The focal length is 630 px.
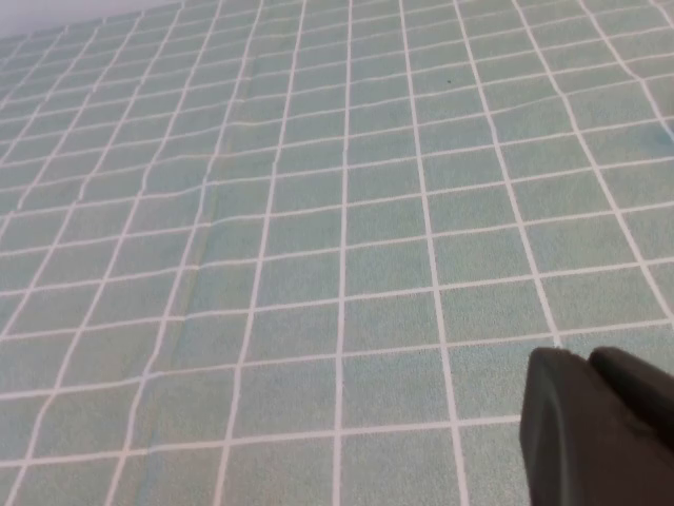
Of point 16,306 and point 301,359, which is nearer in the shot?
point 301,359

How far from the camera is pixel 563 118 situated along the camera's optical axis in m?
0.410

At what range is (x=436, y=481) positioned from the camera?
0.244 meters

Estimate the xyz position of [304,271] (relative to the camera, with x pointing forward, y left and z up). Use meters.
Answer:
(0.352, 0.016, -0.005)

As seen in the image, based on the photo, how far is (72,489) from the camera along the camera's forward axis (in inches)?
10.91

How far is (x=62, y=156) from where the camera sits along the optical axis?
52.5cm

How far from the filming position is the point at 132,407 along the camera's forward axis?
0.305m

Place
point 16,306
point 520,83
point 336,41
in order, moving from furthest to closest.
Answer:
point 336,41, point 520,83, point 16,306

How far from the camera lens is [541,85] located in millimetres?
446

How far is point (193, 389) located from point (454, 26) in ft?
1.305

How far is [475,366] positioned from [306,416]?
0.253ft

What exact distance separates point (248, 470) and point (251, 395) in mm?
38

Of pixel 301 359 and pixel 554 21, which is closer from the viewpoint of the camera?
pixel 301 359

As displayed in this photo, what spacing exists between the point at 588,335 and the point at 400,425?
3.60 inches

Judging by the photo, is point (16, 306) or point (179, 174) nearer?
point (16, 306)

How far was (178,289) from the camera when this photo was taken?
1.191 ft

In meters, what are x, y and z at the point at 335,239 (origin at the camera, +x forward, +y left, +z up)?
(0.367, -0.001, 0.013)

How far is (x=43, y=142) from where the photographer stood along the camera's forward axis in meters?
0.553

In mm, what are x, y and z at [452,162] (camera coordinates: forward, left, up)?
(400, -75, 63)

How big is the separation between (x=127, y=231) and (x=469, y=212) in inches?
8.66

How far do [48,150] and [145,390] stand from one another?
0.314 meters

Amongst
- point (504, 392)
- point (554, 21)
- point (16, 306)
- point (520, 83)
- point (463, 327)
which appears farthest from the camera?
point (554, 21)

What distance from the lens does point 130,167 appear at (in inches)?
19.08
